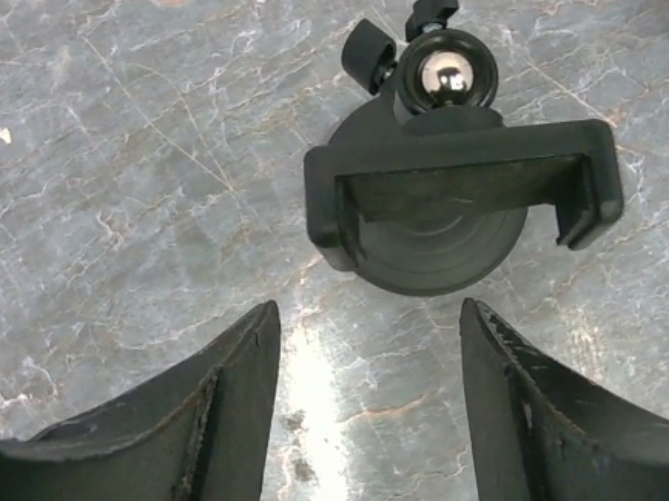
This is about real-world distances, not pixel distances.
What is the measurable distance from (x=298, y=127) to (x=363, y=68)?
0.514ft

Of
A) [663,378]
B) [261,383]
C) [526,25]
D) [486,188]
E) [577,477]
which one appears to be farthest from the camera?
[526,25]

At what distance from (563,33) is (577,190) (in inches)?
8.85

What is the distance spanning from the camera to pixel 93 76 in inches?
13.88

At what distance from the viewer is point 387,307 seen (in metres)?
0.323

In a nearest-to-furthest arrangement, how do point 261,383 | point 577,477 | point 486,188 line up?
1. point 577,477
2. point 261,383
3. point 486,188

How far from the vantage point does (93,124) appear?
0.350m

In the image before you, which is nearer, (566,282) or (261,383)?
(261,383)

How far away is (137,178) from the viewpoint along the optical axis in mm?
344

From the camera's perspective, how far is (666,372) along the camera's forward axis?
30.4 centimetres

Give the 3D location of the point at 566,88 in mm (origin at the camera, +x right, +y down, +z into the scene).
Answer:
(128, -89, 322)

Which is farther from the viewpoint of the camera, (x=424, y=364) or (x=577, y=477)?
(x=424, y=364)

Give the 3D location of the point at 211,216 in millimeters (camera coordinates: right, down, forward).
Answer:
(-67, -19, 338)

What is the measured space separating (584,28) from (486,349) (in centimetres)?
28.1

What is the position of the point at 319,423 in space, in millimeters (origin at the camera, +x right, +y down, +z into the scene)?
(-7, 91, 322)

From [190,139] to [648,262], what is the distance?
10.18 inches

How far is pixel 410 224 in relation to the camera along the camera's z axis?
308 millimetres

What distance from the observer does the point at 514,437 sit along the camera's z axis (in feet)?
0.283

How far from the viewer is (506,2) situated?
0.330 metres

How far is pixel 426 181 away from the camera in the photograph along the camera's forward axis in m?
0.142

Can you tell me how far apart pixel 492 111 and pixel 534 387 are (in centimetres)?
8.1

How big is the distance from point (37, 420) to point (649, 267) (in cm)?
33.9

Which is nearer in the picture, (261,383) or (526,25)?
(261,383)
